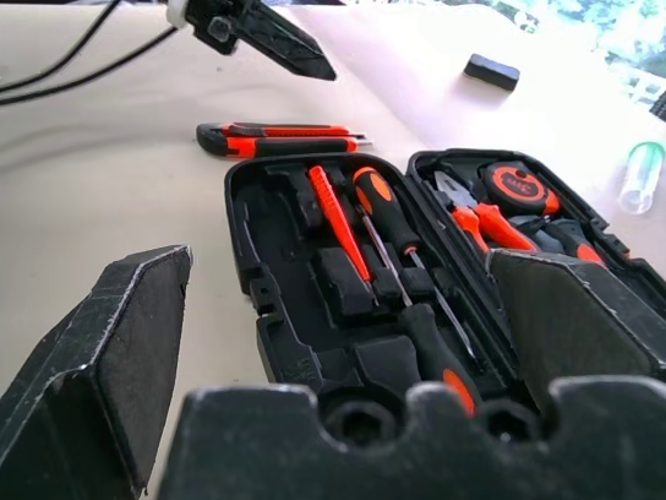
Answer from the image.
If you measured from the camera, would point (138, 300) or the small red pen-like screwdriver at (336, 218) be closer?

point (138, 300)

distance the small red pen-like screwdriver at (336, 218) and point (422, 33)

approx. 0.471 m

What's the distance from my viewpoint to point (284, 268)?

approx. 0.306 m

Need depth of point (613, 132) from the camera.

approx. 0.577 m

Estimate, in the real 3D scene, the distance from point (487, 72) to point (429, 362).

approx. 0.449 m

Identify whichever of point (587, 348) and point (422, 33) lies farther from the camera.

point (422, 33)

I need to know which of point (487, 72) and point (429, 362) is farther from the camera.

point (487, 72)

